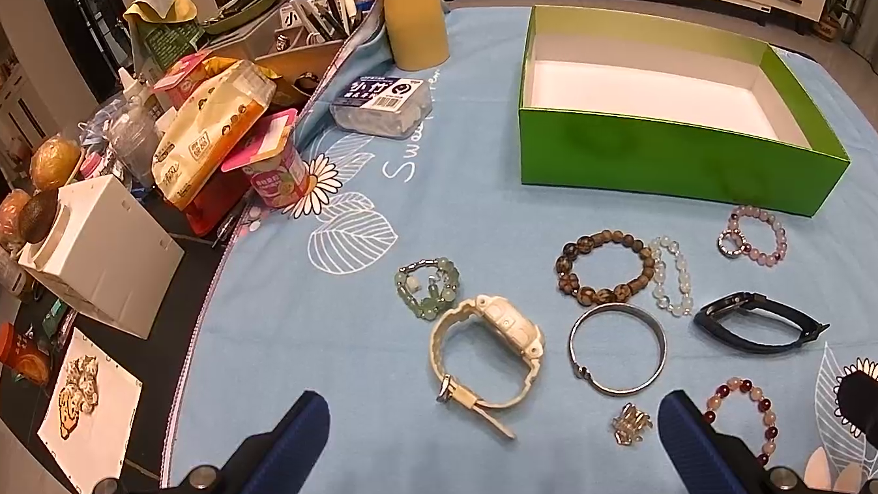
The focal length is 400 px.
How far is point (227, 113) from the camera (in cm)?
24.4
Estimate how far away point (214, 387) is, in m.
0.234
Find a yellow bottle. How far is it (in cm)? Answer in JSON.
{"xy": [414, 16], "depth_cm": 36.3}
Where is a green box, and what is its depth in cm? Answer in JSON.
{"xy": [631, 102], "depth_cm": 35.8}
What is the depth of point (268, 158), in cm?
27.3
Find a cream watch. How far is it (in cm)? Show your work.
Location: (523, 337)
Edges: (465, 407), (504, 298)
Size in the image = √((504 - 465)² + (407 - 298)²) = 116 px
Physical size ≈ 6.2 cm
Distance from the camera = focal length · physical size / size in the image = 400 · 6.2 / 116 = 21.4 cm
